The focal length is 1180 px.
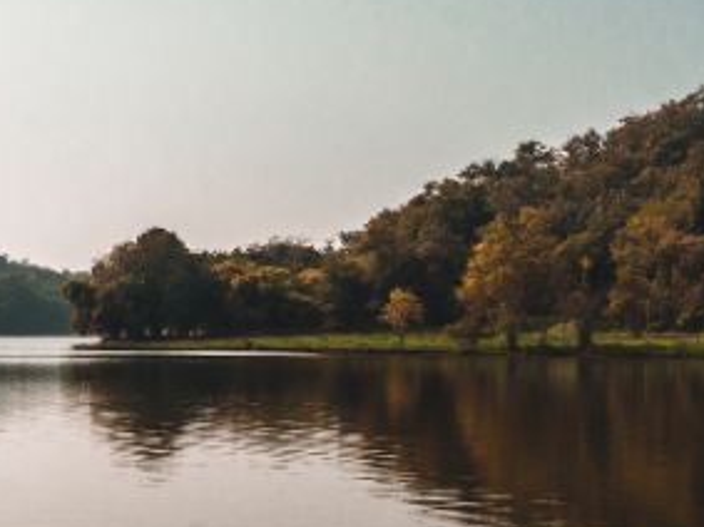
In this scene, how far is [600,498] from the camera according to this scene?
2824 cm

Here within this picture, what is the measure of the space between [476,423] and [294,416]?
7425 mm

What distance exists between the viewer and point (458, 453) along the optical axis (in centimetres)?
3729

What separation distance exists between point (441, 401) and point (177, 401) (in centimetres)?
1318

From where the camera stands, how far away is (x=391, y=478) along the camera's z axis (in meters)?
30.9

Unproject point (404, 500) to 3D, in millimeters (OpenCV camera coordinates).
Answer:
(1121, 5380, 27162)

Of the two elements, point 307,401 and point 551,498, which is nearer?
point 551,498

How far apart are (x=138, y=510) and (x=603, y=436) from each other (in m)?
22.4

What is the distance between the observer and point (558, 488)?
29911 mm

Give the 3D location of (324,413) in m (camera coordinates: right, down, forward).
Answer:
(-1.25, 6.52, 51.39)

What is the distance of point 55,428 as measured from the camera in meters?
43.2

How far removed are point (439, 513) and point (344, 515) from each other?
2036 millimetres

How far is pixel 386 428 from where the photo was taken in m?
45.1

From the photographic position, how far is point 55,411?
168 ft

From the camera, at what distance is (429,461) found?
35.1m

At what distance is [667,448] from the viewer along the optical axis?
1549 inches

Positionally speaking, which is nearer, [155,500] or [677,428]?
[155,500]

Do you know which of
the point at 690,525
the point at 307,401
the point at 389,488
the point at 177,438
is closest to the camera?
the point at 690,525

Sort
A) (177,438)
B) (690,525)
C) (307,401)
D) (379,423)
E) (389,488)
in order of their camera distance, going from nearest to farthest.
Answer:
(690,525)
(389,488)
(177,438)
(379,423)
(307,401)

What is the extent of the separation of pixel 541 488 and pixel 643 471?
15.8 feet

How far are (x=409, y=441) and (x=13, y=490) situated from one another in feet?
54.4

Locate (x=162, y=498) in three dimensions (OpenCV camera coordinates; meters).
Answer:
(-4.35, 5.43, 26.83)

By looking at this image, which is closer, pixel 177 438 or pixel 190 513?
pixel 190 513
